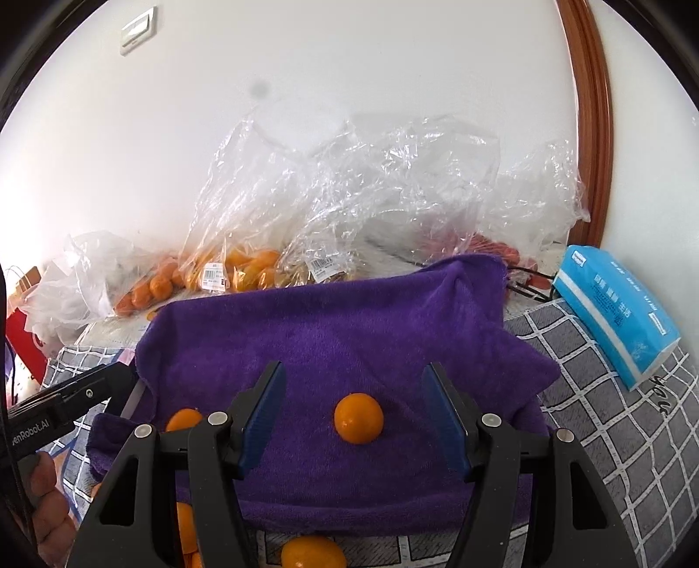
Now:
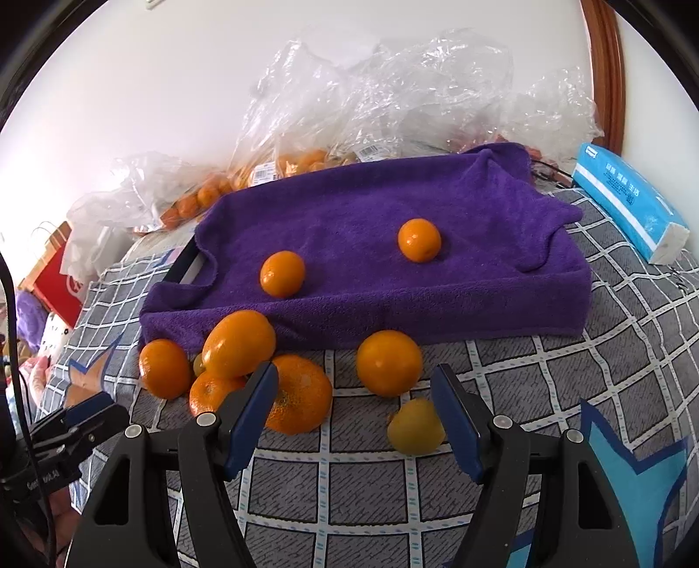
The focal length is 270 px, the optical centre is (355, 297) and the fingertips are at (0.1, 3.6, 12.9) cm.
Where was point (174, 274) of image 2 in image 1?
[114, 405]
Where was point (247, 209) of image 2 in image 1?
[190, 325]
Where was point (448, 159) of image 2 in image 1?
[410, 281]
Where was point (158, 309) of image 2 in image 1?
[102, 446]
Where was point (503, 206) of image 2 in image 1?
[468, 351]
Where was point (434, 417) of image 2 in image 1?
out of view
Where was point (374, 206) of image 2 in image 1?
[319, 345]
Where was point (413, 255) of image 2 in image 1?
[349, 438]
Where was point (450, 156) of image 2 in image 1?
[412, 275]
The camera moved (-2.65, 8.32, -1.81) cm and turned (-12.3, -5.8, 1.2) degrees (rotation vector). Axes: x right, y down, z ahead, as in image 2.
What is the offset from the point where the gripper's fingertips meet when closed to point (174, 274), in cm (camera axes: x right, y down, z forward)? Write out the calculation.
In image 1: (114, 405)
Lens distortion: too large to triangulate
Depth ~ 21.1 cm
Right of the camera ~ -17.0 cm
Down from the camera ~ -2.2 cm
From the fingertips = (right, down, depth) - fingertips = (-17.0, -2.2, 21.1) - (0.1, 3.6, 12.9) = (-17.1, -5.8, 8.2) cm
Is that point where the fingertips would close? no
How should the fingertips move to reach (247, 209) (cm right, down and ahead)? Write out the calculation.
In image 1: (190, 325)
Lens distortion: too large to triangulate
Depth ~ 29.4 cm
Right of the camera ~ -12.9 cm
Down from the camera ~ -10.6 cm
From the fingertips = (right, down, depth) - fingertips = (-12.9, -10.6, 29.4) - (0.1, 3.6, 12.9) = (-13.0, -14.2, 16.5) cm
Is that point where the fingertips would close? no
